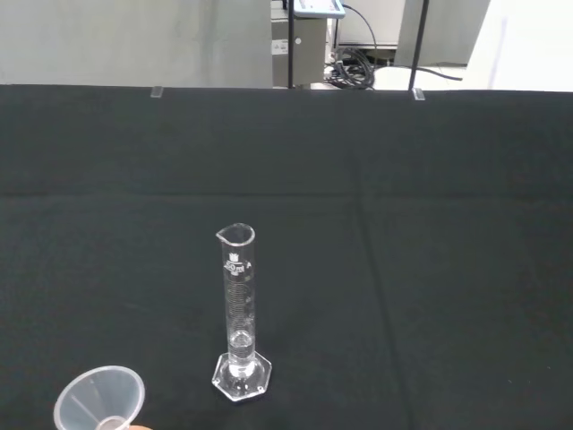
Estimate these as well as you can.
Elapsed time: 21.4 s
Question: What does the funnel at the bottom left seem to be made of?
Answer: Translucent plastic

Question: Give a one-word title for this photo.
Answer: Labware

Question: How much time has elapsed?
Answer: 21.4 s

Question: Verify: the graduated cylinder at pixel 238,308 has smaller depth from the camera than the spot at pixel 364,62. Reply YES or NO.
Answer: YES

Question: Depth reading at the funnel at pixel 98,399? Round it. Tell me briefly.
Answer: From the lens, the funnel at pixel 98,399 is about 42 cm away.

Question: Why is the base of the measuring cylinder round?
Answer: It isn't round; it's hexagonal.

